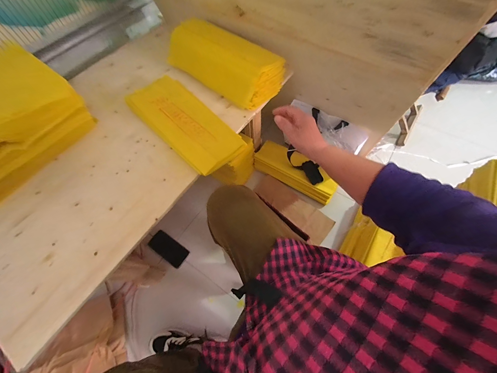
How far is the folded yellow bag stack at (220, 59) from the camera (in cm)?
69.0
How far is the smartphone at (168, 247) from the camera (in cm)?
87.0
